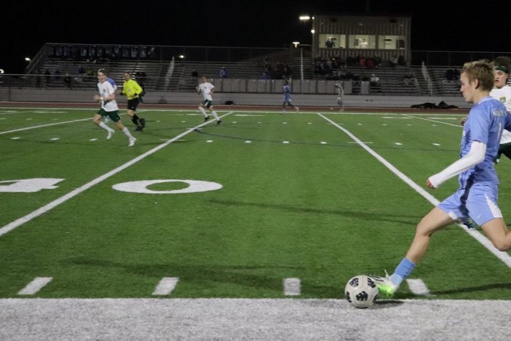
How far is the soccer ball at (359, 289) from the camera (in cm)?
458.6
